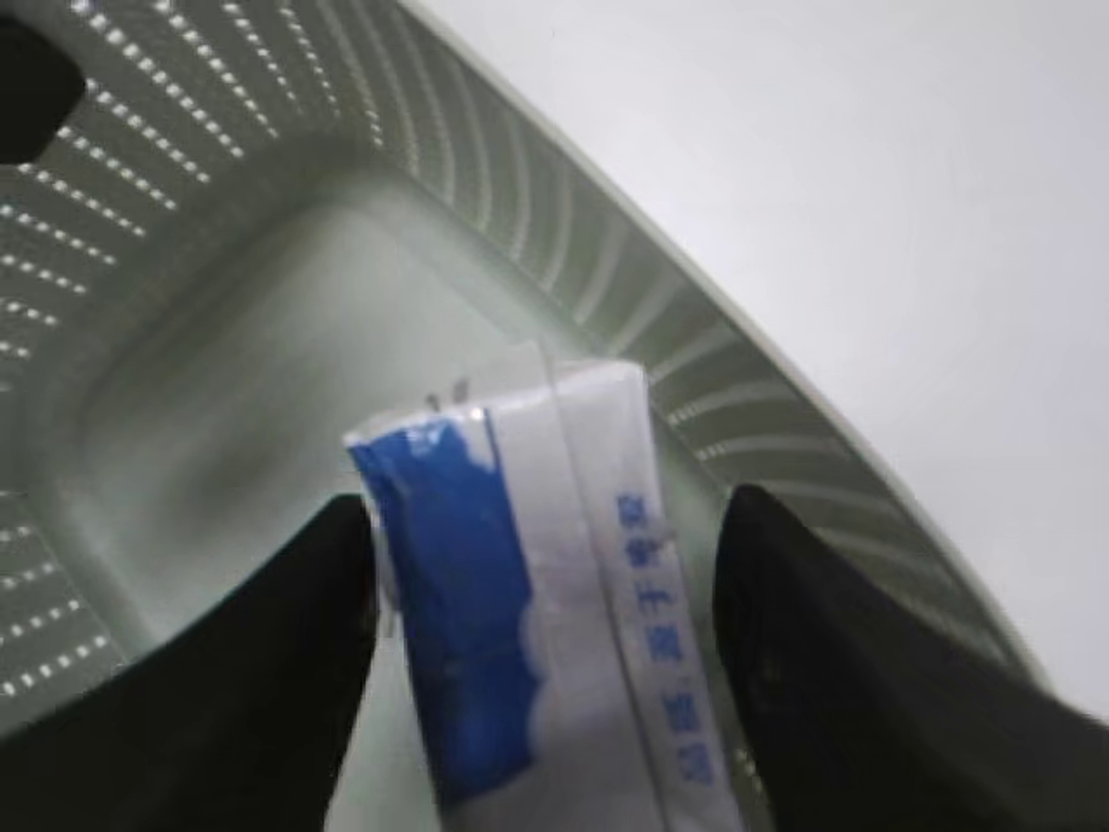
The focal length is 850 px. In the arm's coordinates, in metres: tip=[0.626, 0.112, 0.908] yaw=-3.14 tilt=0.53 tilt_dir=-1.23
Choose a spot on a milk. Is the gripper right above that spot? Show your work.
Milk: pixel (470, 572)
Where the gripper would land: (550, 562)
Offset right in the image ≈ -0.007 m
Offset up in the image ≈ 0.001 m
Image right, in the arm's axes = (cos(yaw), sin(yaw)) = (cos(-3.14), sin(-3.14)) = (-1.000, -0.002)
Image up, in the arm's axes = (-sin(yaw), cos(yaw)) = (0.002, -1.000)
Move = offset right · image right + offset up · image up = -0.007 · (-1.000, -0.002) + 0.001 · (0.002, -1.000) = (0.007, -0.001) m
Goal = tip + move = (0.626, 0.112) + (0.007, -0.001) = (0.633, 0.111) m
Length of the move = √(0.007² + (-0.001)²) = 0.007 m
Lined up (within 0.02 m)? 0.007 < 0.02, so yes
